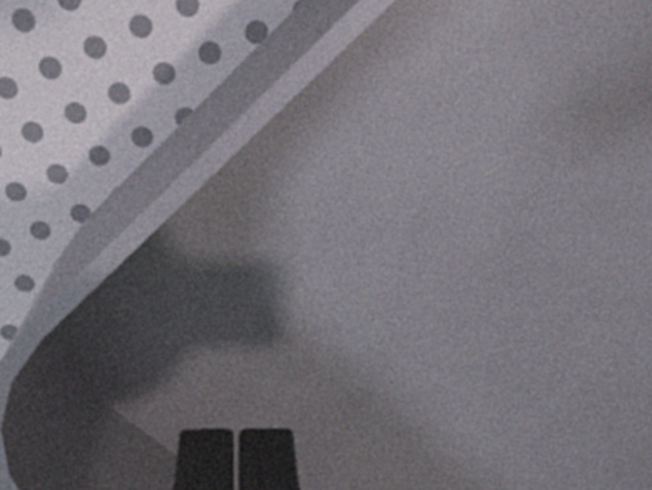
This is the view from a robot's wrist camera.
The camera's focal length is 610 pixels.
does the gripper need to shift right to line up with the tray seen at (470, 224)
Yes

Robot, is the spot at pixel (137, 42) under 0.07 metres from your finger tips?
No

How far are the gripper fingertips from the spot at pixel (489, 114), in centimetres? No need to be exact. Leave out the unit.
9

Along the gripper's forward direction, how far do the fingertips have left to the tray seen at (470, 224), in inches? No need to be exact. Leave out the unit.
2

